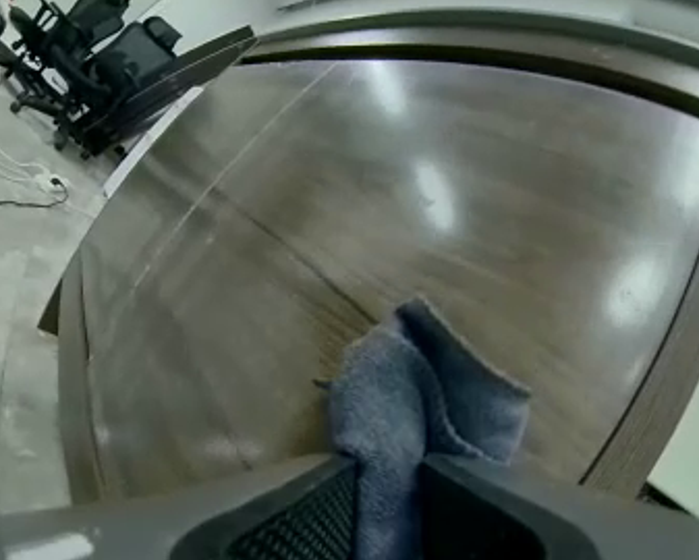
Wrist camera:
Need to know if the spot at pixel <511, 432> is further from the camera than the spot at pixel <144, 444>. No.
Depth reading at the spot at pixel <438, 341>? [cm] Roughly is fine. Around 11cm.
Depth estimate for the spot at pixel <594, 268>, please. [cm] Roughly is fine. Around 10cm.
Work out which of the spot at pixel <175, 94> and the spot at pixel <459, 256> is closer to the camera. The spot at pixel <459, 256>.
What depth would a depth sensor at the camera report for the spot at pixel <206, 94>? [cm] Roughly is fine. Around 53cm.
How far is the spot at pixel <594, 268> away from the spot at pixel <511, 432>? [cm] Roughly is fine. Around 7cm.
